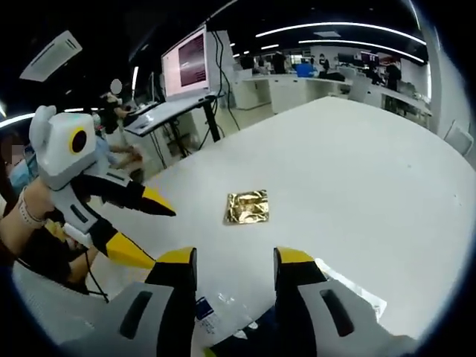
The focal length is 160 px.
In a nearest-first ordering of the gold foil packet at column 247, row 207 and the monitor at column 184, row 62 by distance from the camera, would placing the monitor second be wrong or correct?
1) correct
2) wrong
1)
If a depth cutoff kept only the closer of the monitor and the gold foil packet at column 247, row 207, would the monitor be kept?
1) yes
2) no
2)
